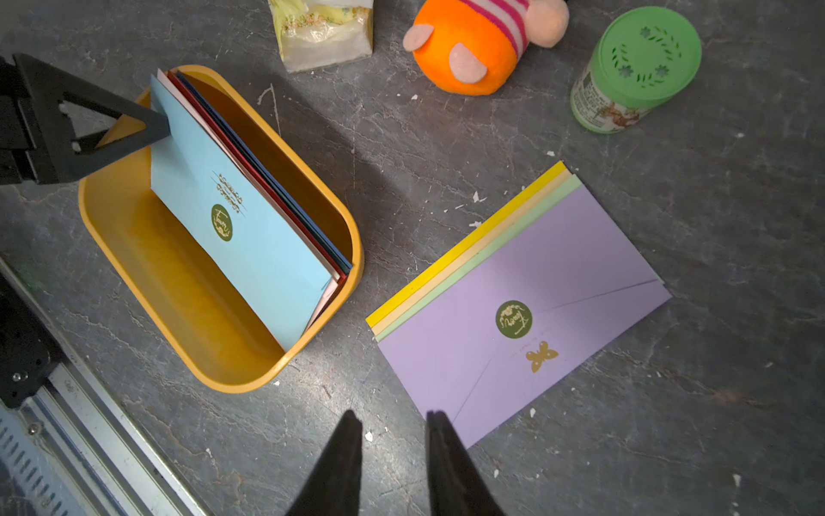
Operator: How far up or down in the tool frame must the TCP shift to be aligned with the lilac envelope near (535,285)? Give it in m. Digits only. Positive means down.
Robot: 0.044
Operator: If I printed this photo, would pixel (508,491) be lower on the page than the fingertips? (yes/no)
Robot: yes
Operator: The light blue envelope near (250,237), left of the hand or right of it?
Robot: left
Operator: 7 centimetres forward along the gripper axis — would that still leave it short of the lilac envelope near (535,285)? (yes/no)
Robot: yes
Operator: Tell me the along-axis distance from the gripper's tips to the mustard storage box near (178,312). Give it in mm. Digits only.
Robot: 133
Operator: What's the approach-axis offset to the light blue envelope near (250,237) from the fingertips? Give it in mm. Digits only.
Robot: 153
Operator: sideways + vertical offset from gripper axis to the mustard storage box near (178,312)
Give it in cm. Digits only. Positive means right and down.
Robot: (-18.6, 5.8)
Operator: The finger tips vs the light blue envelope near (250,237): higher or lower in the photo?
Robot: lower
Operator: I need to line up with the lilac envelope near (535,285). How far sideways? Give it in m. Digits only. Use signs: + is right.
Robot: 0.117
